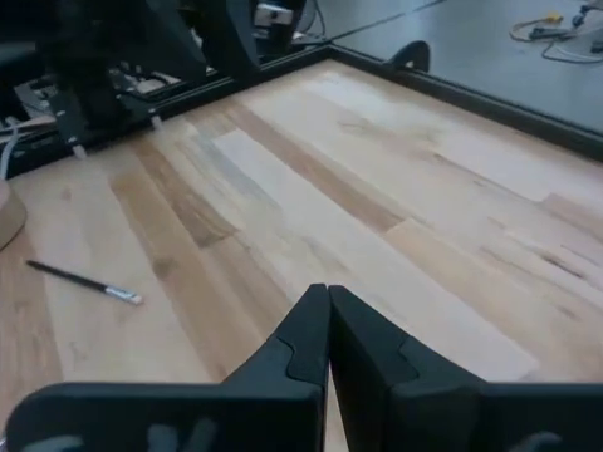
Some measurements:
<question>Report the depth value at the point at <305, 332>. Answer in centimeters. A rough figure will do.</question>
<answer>8 cm</answer>
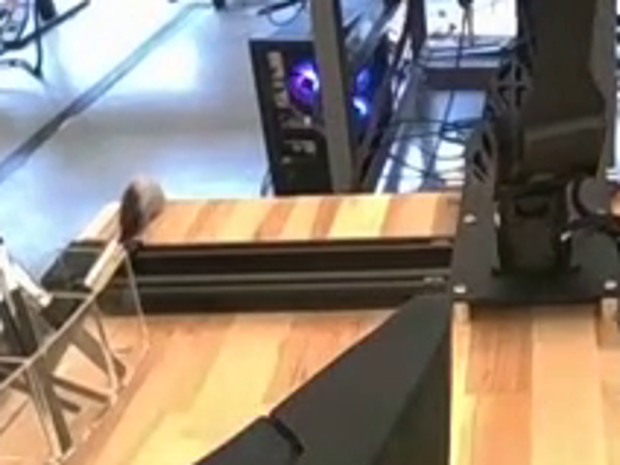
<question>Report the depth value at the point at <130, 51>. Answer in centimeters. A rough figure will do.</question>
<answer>428 cm</answer>
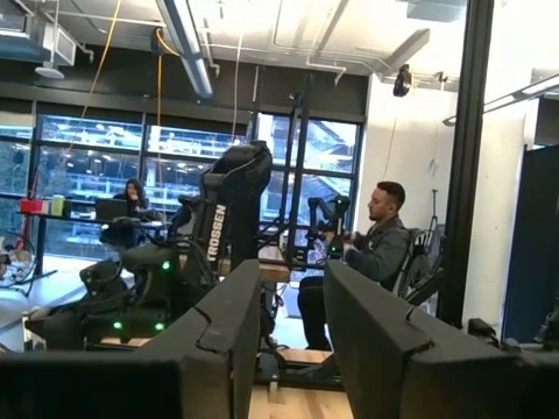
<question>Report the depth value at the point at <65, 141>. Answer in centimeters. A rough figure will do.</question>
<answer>437 cm</answer>
